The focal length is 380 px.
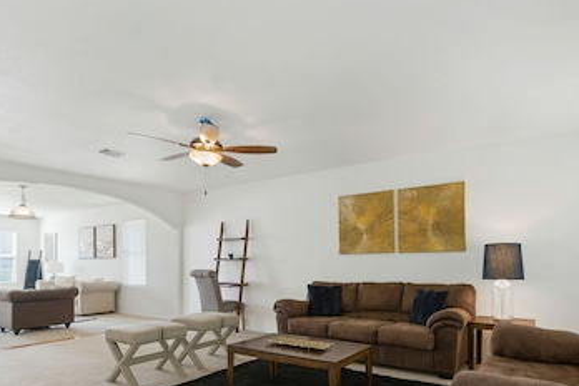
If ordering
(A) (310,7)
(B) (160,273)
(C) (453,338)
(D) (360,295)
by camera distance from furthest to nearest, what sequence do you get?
(B) (160,273), (D) (360,295), (C) (453,338), (A) (310,7)

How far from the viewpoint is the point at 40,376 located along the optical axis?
3.68 metres

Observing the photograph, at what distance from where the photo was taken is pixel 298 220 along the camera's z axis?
596 cm

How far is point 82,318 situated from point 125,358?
5340mm

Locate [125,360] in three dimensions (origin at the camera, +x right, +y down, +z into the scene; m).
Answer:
(-1.45, 1.52, 3.26)

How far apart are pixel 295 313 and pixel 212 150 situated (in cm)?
227

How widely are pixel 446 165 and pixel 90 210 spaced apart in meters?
8.41

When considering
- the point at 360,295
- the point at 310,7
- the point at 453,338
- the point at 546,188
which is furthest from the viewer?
the point at 360,295

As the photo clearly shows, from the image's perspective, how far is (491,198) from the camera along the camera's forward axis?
4.32m

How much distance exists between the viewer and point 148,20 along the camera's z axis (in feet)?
7.87

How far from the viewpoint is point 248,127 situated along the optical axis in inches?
159

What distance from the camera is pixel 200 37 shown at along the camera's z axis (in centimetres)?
253

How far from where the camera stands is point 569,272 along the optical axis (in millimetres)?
3720

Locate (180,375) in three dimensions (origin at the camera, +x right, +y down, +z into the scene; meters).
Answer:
(-1.07, 1.84, 3.57)

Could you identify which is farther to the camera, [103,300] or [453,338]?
[103,300]

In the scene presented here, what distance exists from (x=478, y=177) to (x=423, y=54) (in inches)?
93.4

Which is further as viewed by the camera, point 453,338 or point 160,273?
point 160,273

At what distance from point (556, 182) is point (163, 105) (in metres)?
4.04

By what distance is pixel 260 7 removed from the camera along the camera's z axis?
7.42ft

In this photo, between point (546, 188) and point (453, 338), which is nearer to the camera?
point (453, 338)

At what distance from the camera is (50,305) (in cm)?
641

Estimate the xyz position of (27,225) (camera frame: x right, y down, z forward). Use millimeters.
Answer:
(-7230, 1075, 11037)

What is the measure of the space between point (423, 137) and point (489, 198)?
1.10 meters
